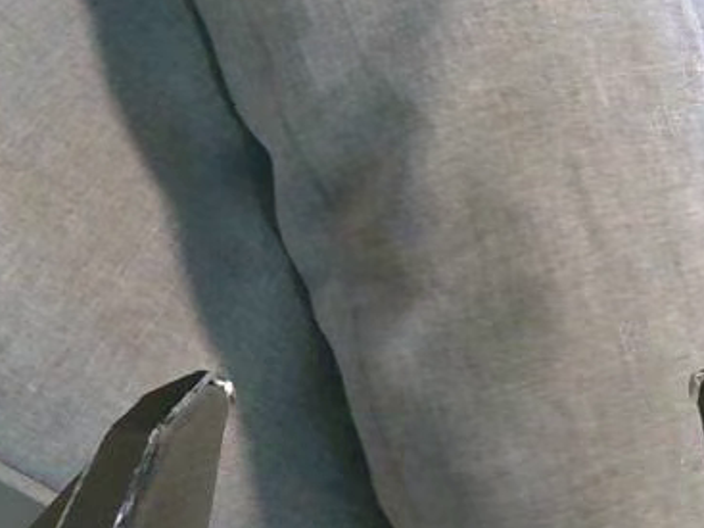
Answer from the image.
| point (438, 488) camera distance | 20.9 cm |
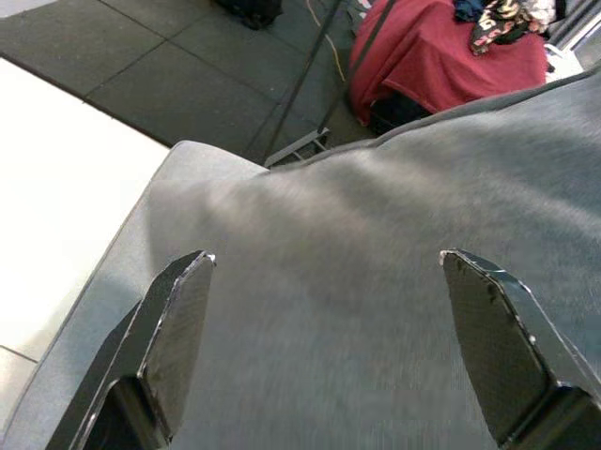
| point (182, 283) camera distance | 8.6 cm |
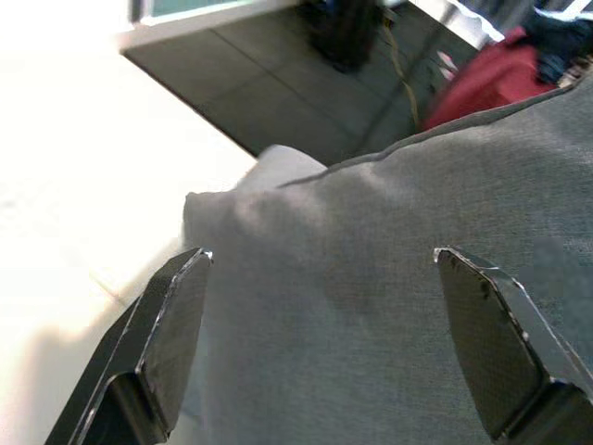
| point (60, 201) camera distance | 86.9 cm |
